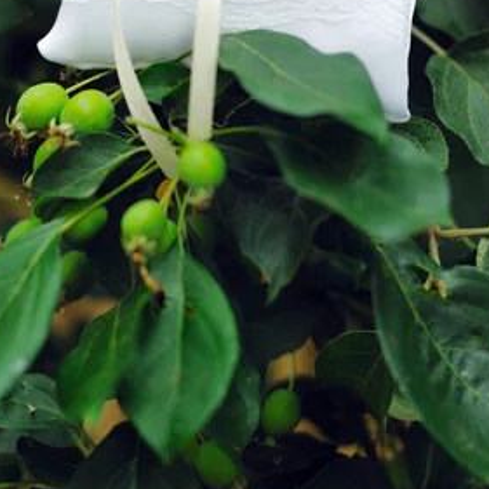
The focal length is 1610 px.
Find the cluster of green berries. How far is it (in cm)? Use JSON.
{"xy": [63, 110], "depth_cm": 57.4}
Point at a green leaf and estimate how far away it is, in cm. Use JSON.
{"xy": [181, 357], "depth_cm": 52.4}
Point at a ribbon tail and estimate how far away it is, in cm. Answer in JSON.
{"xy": [122, 47], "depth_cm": 56.8}
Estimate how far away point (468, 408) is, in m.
0.55
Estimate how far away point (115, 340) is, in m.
0.54
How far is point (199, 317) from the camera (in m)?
0.53
